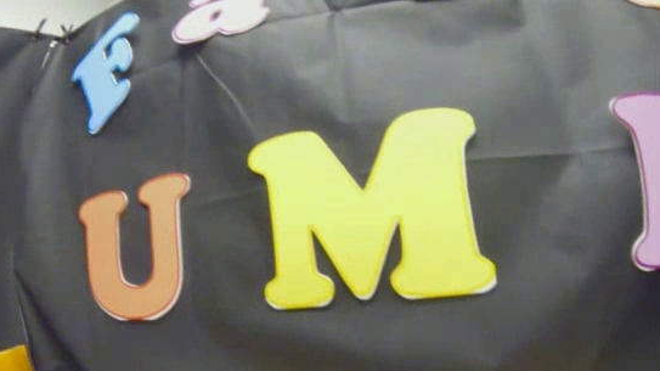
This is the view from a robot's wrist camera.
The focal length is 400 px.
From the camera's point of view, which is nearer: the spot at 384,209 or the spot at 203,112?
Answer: the spot at 384,209
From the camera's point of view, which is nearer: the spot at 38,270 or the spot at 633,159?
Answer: the spot at 633,159
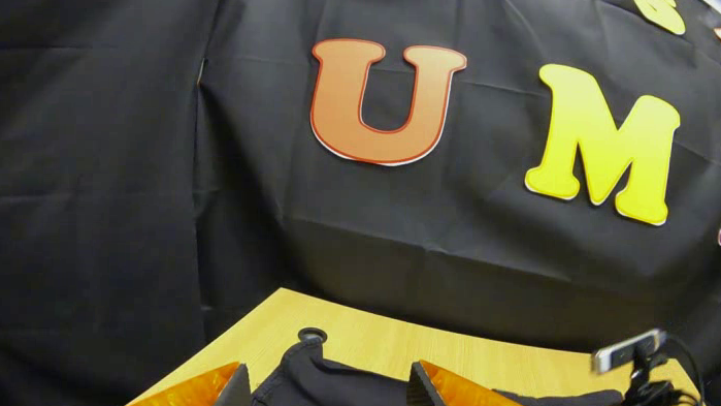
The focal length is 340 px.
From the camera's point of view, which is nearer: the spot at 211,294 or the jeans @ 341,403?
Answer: the jeans @ 341,403
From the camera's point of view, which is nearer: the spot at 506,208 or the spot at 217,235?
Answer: the spot at 506,208
